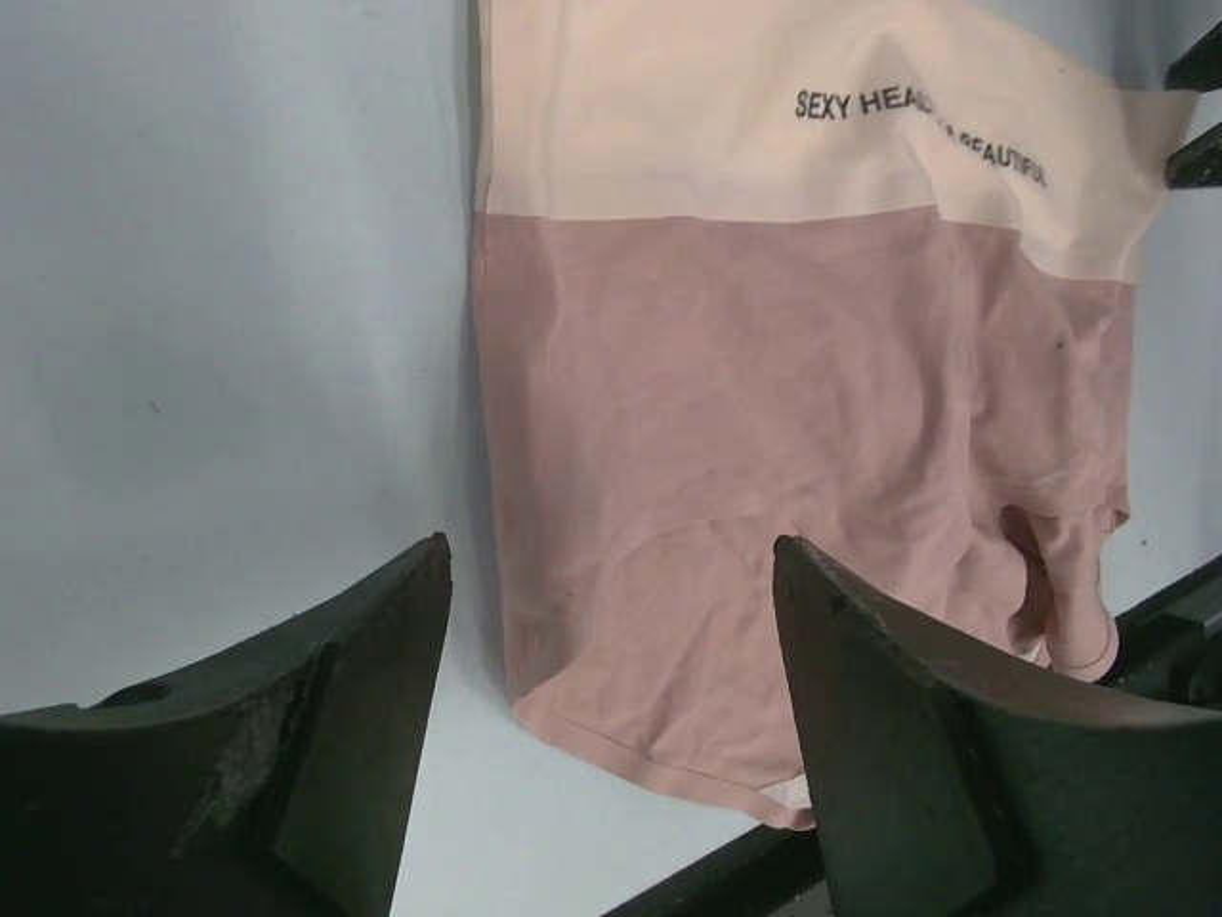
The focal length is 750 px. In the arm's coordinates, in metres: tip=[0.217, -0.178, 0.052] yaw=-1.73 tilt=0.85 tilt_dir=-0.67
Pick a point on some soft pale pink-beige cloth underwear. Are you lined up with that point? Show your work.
Soft pale pink-beige cloth underwear: at (808, 249)
Where the gripper would land, going straight down: (519, 508)
Offset right in the picture: about 0.093 m
Offset up in the picture: about 0.069 m
Picture right, in the arm's axes = (cos(yaw), sin(yaw)) = (cos(-1.73), sin(-1.73)) = (-0.159, -0.987)
Picture up, in the arm's axes = (-sin(yaw), cos(yaw)) = (0.987, -0.159)
Move = offset right * picture right + offset up * picture up = 0.093 * (-0.159, -0.987) + 0.069 * (0.987, -0.159) = (0.053, -0.103) m
New position = tip + move = (0.217, -0.178) + (0.053, -0.103) = (0.270, -0.281) m
Length of the move = sqrt(0.053^2 + (-0.103)^2) = 0.116 m
Lined up (within 0.02 m)? 0.116 >= 0.02, so no
